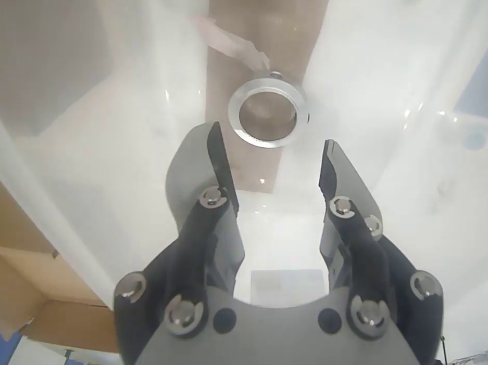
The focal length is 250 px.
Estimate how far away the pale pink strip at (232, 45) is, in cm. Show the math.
Physical size ≈ 5.0 cm
Endpoints: (192, 22), (270, 68)
Size in the image = sqrt((270 - 192)^2 + (68 - 22)^2) = 91 px
Distance from the camera = focal length * physical size / size in the image = 250 * 5.0 / 91 = 13.7 cm
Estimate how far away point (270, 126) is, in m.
0.170
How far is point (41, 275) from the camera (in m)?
0.336
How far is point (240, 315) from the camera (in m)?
0.060
